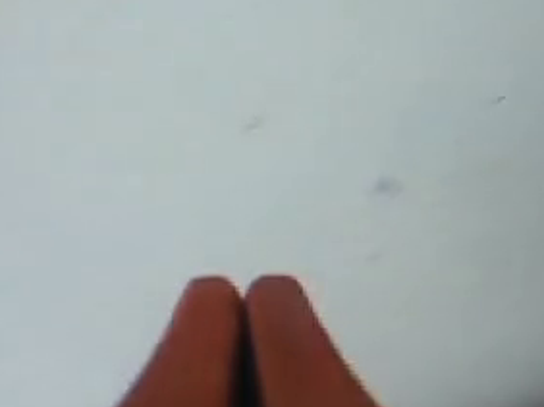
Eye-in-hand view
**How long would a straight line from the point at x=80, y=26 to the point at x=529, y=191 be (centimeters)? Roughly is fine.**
12

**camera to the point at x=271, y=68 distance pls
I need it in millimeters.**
233

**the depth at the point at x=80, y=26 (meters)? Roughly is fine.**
0.24

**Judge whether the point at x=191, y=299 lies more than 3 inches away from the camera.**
Yes

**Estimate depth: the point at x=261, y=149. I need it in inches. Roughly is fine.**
9

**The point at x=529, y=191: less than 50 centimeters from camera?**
Yes

